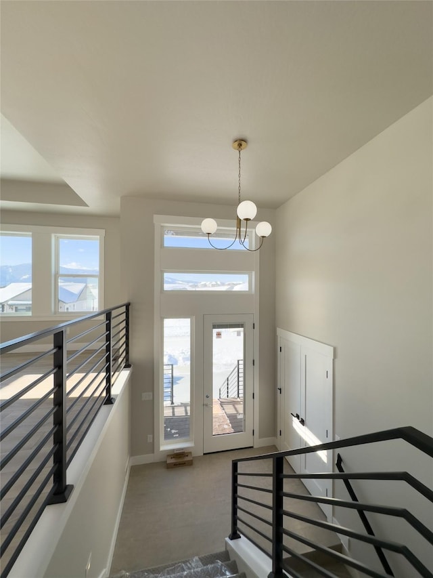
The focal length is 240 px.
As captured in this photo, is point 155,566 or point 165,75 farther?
point 155,566

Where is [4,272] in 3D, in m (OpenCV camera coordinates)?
(-3.68, -0.29, 4.11)

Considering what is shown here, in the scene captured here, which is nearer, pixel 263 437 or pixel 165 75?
pixel 165 75

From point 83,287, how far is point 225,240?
9.29ft

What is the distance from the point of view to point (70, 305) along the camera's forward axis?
441 centimetres

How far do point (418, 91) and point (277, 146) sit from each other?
3.41 ft

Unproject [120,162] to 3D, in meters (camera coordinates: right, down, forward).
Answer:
(-1.06, -1.40, 2.62)

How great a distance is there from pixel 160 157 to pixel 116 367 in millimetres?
2429

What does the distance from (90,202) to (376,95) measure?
3.87 metres

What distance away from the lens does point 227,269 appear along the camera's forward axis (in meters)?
3.96

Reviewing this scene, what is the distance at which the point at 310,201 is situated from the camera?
122 inches

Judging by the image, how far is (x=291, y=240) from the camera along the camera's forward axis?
360 centimetres

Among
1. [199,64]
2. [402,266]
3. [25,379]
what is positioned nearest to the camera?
[199,64]

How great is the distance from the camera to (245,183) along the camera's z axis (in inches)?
124

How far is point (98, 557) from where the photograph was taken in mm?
1912

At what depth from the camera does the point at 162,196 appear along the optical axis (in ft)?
11.7

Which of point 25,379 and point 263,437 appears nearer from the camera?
point 25,379

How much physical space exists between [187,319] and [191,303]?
27 cm

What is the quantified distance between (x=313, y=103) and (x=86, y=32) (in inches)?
59.5

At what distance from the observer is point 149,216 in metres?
3.67

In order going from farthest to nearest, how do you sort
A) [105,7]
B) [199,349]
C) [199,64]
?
[199,349]
[199,64]
[105,7]

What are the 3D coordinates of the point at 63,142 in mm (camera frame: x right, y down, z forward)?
(-1451, -1390, 2254)

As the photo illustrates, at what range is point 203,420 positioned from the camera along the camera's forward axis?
3.81m
